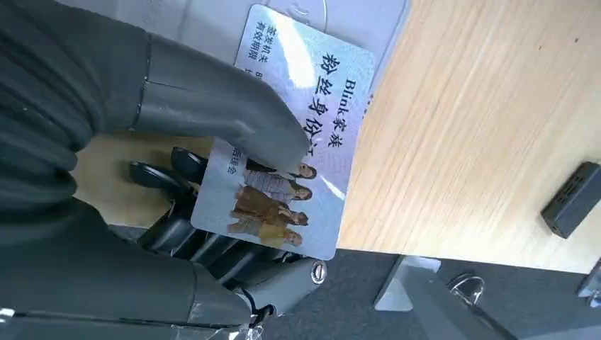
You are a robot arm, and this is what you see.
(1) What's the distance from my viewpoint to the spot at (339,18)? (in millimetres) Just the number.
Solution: 135
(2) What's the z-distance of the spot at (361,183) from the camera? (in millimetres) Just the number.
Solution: 181
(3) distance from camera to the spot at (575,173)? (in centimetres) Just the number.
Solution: 28.1
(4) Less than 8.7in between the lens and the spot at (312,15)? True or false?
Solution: True
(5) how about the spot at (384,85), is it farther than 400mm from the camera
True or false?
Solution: False
